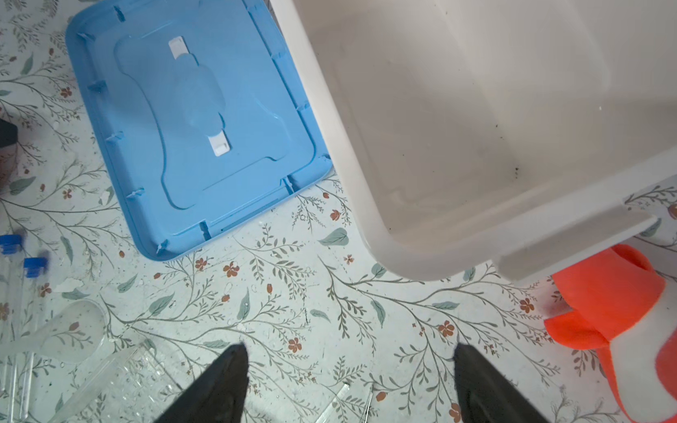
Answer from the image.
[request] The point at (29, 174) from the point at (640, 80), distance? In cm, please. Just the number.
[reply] 61.0
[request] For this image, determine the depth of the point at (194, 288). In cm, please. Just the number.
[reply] 31.5
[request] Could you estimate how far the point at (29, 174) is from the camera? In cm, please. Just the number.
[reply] 34.9
